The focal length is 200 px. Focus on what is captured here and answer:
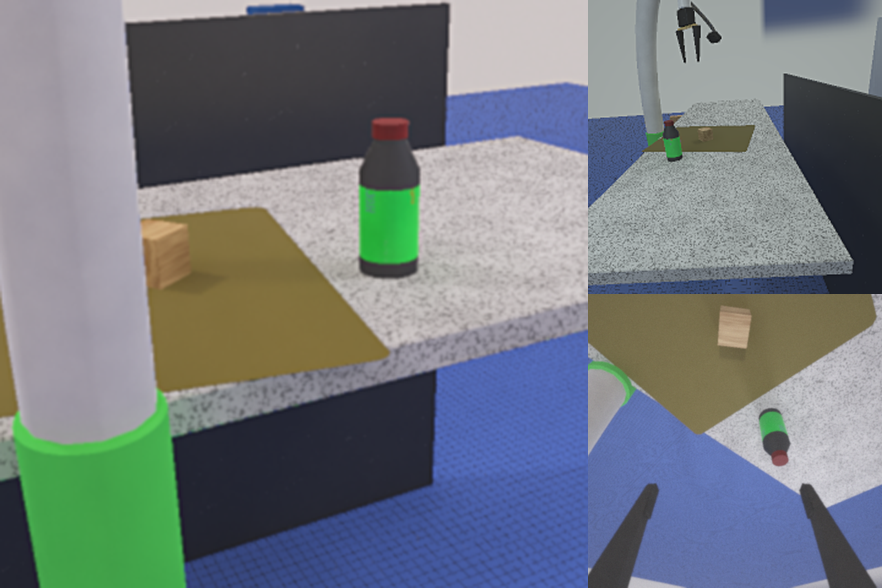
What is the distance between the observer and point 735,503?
6.927 feet

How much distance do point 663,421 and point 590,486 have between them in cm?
113.6

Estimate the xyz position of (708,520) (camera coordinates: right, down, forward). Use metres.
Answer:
(-0.304, 0.911, 2.350)

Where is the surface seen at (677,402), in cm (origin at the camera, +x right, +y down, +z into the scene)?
(-12.4, -8.1, 43.7)

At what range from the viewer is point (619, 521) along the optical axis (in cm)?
234.0

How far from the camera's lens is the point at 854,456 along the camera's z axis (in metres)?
0.56

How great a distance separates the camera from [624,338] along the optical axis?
1.146ft

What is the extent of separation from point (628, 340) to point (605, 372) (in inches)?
2.82

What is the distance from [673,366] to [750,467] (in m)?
1.42

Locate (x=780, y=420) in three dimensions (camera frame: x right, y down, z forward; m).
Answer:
(0.093, -0.041, 0.420)

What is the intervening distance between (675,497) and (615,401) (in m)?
1.82

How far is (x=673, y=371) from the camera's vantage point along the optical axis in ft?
1.28

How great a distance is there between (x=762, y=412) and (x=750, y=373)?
9.3cm

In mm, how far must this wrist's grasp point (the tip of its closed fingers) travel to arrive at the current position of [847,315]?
361

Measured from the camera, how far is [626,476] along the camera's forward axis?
1791 millimetres

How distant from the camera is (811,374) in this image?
1.307 ft

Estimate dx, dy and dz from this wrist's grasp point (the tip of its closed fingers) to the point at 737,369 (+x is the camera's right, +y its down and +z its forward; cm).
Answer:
(0.7, -16.3, 26.5)

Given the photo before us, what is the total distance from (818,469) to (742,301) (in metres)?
0.47

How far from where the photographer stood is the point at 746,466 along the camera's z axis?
1.72 metres

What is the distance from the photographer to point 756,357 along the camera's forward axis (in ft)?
1.23
